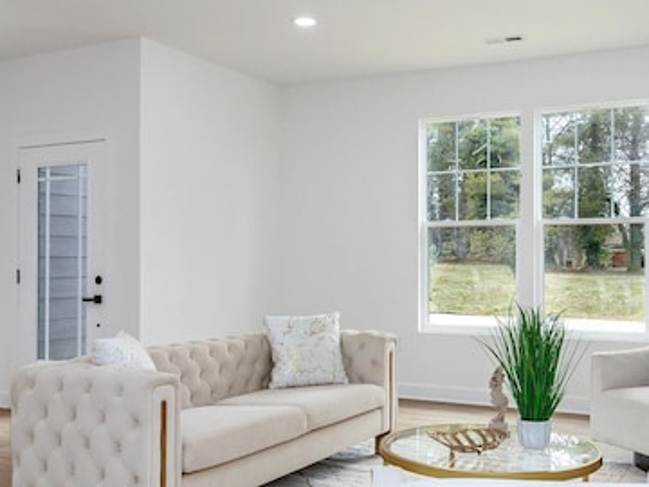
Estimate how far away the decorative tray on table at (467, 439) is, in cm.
315.2
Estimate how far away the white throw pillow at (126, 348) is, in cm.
320.1
